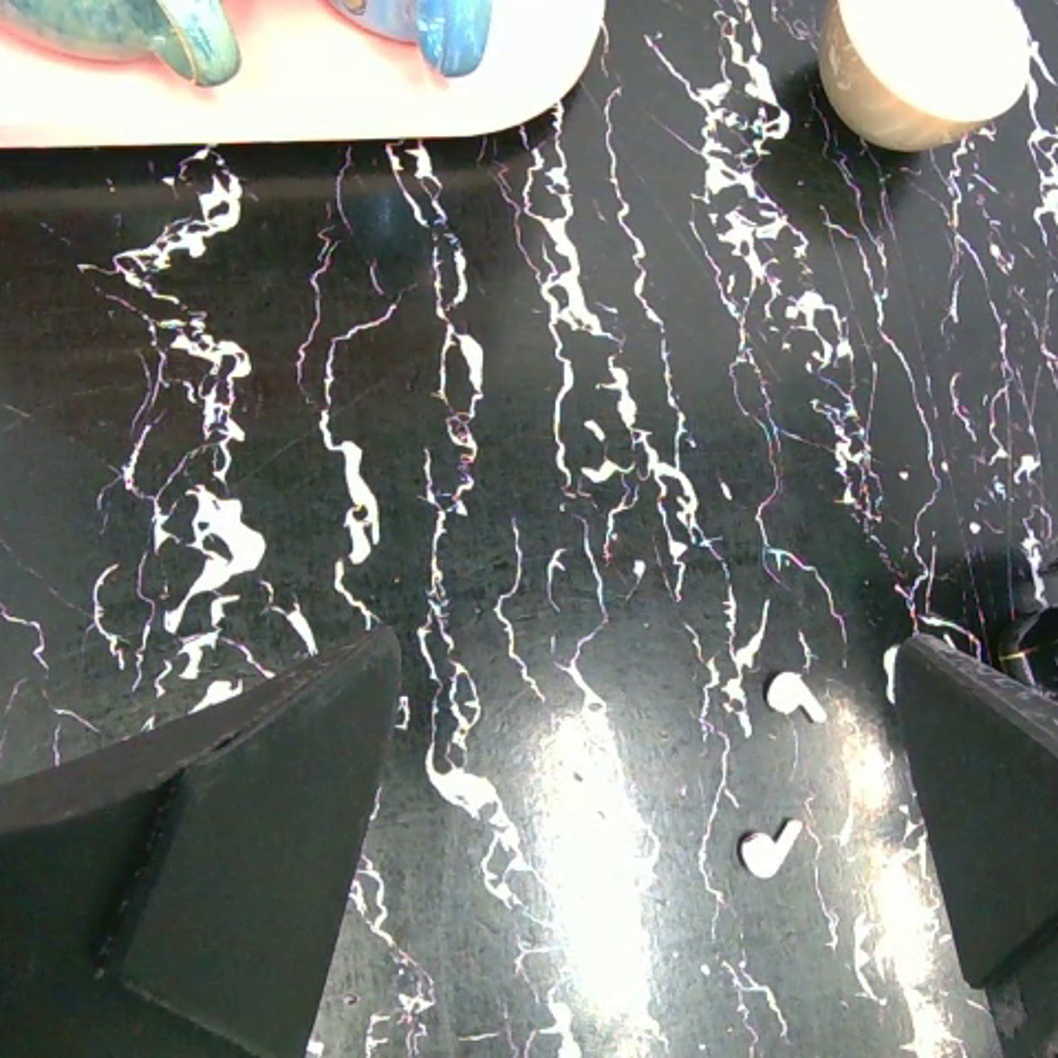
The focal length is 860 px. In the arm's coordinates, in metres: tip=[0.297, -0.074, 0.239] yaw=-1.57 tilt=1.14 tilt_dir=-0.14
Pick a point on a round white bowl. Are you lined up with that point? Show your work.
Round white bowl: at (922, 67)
Spot straight below the gripper: (485, 711)
Gap right in the image ≈ 0.190 m
Gap up in the image ≈ 0.323 m
Image right, in the arm's axes = (cos(yaw), sin(yaw)) = (cos(-1.57), sin(-1.57)) = (0.001, -1.000)
Image up, in the arm's axes = (-sin(yaw), cos(yaw)) = (1.000, 0.001)
Move = gap right × image right + gap up × image up = 0.190 × (0.001, -1.000) + 0.323 × (1.000, 0.001) = (0.323, -0.190) m
Goal = tip + move = (0.297, -0.074) + (0.323, -0.190) = (0.620, -0.264) m
Distance to move = √(0.323² + (-0.190)²) = 0.375 m
Lined up (within 0.02 m)? 0.375 ≥ 0.02, so no
